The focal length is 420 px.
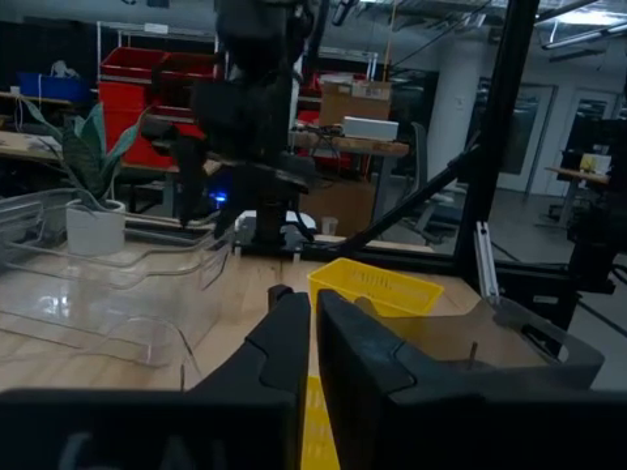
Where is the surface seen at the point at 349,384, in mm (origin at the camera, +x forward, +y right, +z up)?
(78, 6, -27)

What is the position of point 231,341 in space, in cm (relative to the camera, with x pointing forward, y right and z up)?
(49.4, -9.8, -12.6)

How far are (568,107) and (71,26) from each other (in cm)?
567.3

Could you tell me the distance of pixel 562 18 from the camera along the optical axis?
4.856 metres

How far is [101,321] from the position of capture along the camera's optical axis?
17.37 inches

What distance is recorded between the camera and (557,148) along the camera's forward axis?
16.694ft

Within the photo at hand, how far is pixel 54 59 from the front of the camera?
448.1cm

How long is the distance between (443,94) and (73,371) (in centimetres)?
512.7

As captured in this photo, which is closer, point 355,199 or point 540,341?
point 540,341

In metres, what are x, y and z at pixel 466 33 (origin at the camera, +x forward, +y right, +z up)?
(4.829, 1.688, 2.238)

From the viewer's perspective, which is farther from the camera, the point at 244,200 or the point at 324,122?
the point at 324,122

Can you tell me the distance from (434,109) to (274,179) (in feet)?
16.255

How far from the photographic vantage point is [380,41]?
15.904 feet

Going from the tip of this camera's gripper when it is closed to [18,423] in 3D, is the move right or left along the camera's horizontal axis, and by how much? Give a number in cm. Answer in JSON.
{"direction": "left", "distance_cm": 2.5}

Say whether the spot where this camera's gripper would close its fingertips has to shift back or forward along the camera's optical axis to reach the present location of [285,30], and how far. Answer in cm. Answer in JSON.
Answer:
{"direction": "forward", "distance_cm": 26.7}

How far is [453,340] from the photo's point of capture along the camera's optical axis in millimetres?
504

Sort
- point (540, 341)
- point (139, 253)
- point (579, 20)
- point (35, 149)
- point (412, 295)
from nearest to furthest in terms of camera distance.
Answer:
1. point (540, 341)
2. point (412, 295)
3. point (139, 253)
4. point (35, 149)
5. point (579, 20)

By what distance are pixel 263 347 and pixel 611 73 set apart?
6.152 metres

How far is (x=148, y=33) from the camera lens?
465.0 centimetres

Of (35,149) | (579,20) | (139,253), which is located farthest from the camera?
(579,20)

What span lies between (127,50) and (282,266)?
14.962 feet

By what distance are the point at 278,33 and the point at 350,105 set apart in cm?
237.4

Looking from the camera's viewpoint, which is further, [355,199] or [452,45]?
[452,45]

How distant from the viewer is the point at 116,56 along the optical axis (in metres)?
4.329

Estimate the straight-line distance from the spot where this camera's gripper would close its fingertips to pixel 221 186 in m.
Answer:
0.325

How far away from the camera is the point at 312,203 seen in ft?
8.491

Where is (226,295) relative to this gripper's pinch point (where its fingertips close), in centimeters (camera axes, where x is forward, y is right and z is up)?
(50.4, -13.0, -6.9)
